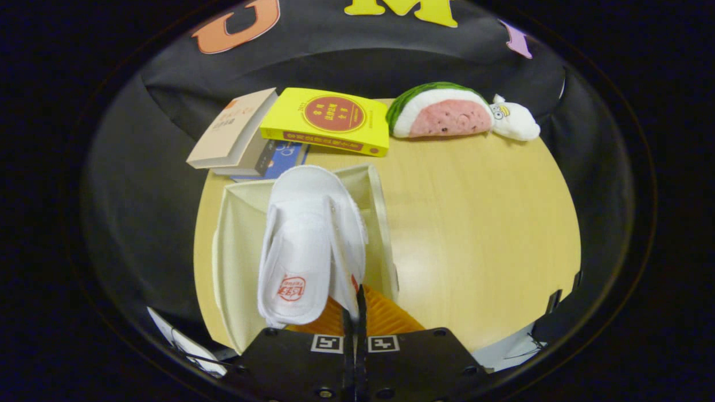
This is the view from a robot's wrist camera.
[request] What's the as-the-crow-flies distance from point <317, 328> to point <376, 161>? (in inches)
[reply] I'd say 14.4 in.
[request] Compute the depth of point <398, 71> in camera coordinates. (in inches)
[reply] Roughly 17.4 in.
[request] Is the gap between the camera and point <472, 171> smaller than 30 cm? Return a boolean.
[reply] False
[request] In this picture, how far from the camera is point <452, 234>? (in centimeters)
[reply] About 30.4 cm from the camera.
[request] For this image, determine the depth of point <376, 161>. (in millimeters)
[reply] Looks like 387 mm.
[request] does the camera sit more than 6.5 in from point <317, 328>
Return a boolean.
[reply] False
